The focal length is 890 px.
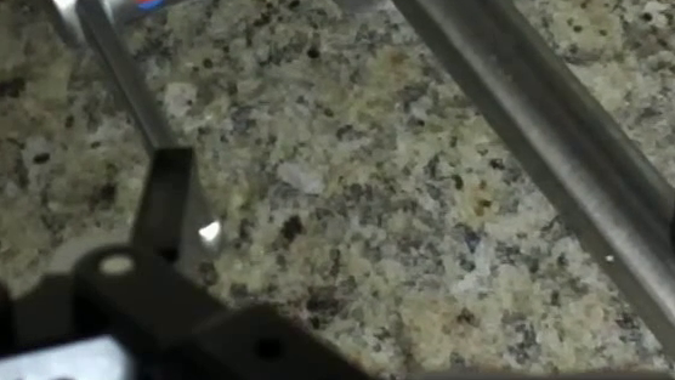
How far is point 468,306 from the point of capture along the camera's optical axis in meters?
0.253

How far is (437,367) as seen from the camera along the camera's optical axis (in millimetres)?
245

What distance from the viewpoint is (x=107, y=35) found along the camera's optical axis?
21.6 centimetres

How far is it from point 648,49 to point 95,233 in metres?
0.183

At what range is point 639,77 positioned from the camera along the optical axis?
0.287 m

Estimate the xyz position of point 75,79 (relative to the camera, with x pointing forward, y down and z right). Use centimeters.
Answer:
(26.9, -3.4, -8.1)

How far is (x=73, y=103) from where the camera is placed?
0.871 ft

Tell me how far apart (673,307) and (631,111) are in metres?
0.100

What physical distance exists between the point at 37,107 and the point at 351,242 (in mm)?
103

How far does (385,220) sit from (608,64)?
0.301ft

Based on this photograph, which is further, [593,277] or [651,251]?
[593,277]

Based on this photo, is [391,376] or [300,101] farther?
[300,101]

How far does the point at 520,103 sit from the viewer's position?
8.45 inches

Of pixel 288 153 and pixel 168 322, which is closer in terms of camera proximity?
pixel 168 322

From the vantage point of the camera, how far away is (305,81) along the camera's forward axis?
27.6 cm

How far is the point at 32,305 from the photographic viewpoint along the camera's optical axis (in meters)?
0.114

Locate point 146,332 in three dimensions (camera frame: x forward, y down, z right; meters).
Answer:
(0.101, 0.016, -0.022)

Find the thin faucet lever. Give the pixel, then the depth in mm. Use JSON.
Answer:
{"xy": [124, 74], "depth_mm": 213}
